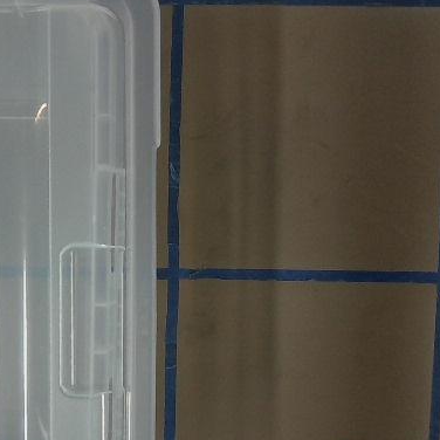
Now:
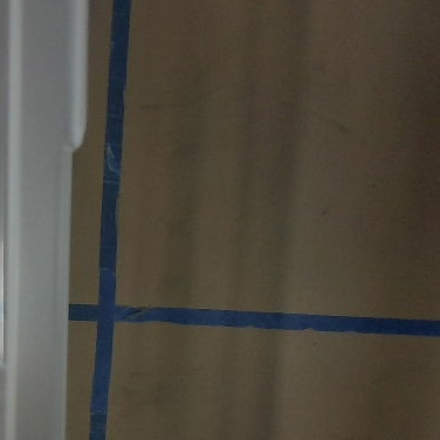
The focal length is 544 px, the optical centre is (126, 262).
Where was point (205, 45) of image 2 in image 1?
[230, 97]
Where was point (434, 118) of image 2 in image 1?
[385, 135]
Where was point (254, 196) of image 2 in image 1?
[268, 191]
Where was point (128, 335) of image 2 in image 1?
[188, 288]
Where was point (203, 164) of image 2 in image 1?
[233, 172]
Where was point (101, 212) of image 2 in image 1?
[167, 207]
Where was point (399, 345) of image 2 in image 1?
[375, 289]
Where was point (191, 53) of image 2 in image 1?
[221, 103]
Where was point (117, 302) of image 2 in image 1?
[180, 266]
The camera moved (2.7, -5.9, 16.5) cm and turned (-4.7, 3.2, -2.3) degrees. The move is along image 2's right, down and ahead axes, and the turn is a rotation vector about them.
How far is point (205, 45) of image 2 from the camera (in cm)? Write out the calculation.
Match in image 1: (230, 97)
Lens distortion: small
Without the rotation = (230, 97) rotated by (4.7, -3.2, 2.3) degrees = (209, 53)
Parallax in y = 53 - 45 = 8 px, too small to triangulate
Depth by eye ≈ 30.4 cm
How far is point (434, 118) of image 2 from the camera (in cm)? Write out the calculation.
Match in image 1: (385, 135)
Lens distortion: small
Without the rotation = (385, 135) rotated by (4.7, -3.2, 2.3) degrees = (360, 101)
Parallax in x = 360 - 434 = -74 px
Pixels from centre = 360 - 126 = 234 px
Depth = (focal length × move right - pixels from centre × move ahead) / parallax = (544 × 2.7 - 234 × 16.5) / (-74) = (1468.8 - 3861) / (-74) = -2392.2 / (-74) = 32.3 cm
